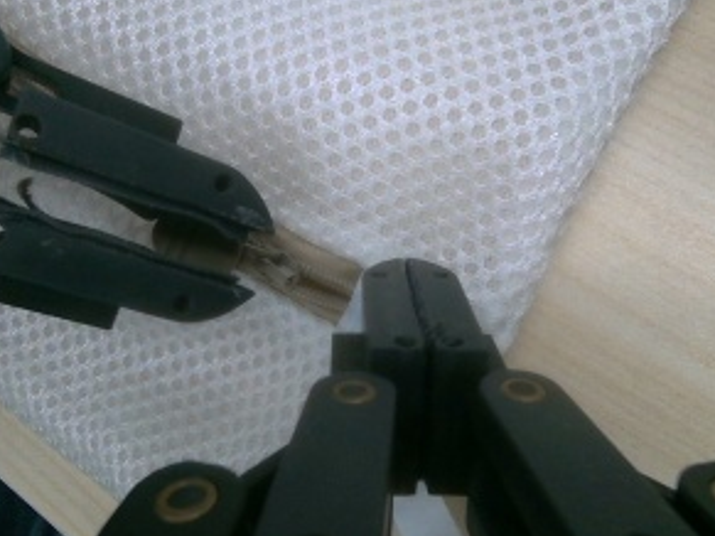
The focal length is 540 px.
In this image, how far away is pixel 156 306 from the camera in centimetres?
8.3

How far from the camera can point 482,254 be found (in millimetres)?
106

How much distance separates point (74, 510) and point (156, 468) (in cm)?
2.9

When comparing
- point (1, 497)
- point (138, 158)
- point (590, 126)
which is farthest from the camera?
point (1, 497)

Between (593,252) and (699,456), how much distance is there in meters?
0.04

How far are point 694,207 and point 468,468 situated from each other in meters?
0.07

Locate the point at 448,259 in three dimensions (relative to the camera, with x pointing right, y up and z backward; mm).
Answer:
(18, 2, -107)

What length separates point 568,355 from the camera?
107mm

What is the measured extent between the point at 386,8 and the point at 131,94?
62 mm

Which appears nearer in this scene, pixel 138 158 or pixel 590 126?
pixel 138 158

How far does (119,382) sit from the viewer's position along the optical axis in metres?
0.12

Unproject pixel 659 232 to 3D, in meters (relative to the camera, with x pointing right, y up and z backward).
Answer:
(0.059, 0.007, -0.105)

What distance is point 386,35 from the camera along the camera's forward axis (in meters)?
0.11

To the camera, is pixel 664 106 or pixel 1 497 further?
pixel 1 497

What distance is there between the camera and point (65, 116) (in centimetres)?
7.3

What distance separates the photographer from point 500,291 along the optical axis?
0.10 metres

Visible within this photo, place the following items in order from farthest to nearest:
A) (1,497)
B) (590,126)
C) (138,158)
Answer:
(1,497) → (590,126) → (138,158)

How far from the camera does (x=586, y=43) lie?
4.09 inches

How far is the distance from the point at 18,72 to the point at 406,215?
70 mm

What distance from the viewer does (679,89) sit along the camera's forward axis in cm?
10.5

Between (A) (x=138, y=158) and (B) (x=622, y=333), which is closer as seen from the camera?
(A) (x=138, y=158)

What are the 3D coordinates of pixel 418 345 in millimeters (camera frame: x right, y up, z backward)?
(8, -10, -69)

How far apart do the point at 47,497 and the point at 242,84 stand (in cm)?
10.9
